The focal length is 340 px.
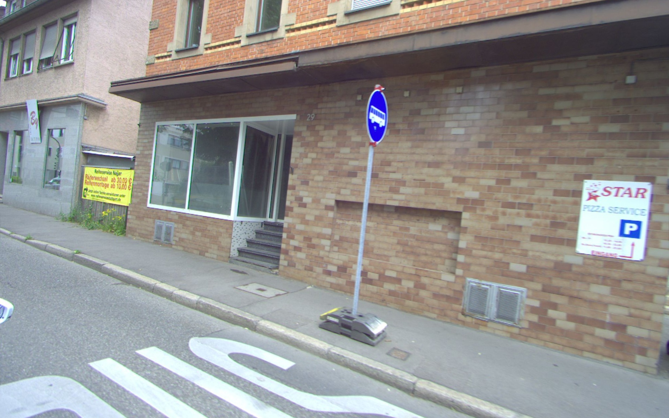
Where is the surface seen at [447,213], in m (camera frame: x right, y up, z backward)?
(1.72, 0.07, -5.33)

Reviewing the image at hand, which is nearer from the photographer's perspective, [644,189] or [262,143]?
[644,189]

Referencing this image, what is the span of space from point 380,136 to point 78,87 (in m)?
12.0

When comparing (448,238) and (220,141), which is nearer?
(448,238)

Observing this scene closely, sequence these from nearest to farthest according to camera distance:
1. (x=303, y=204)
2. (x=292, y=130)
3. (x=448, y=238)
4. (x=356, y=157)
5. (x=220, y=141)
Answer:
(x=448, y=238) → (x=356, y=157) → (x=303, y=204) → (x=292, y=130) → (x=220, y=141)

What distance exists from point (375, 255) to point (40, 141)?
13.7m

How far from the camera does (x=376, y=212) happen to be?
592 centimetres

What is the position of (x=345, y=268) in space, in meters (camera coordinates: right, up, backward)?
(0.17, -0.85, -6.03)

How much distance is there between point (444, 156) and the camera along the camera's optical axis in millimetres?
5277

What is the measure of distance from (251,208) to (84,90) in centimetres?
779

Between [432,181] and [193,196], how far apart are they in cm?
572

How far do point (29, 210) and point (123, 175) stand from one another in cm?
612

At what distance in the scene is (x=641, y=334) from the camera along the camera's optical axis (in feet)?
13.2

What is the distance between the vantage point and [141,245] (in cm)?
863

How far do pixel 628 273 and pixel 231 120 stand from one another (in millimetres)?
7369

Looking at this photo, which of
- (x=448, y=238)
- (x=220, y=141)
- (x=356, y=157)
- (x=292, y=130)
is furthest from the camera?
(x=220, y=141)

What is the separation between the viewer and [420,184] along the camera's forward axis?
5413mm

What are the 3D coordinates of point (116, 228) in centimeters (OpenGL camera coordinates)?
(-627, -28, -985)

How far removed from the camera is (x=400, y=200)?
5539 millimetres

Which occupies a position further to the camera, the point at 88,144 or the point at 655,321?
the point at 88,144

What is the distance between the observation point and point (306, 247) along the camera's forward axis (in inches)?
255

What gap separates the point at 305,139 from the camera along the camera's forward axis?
6591mm

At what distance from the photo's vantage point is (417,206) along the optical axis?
544 centimetres
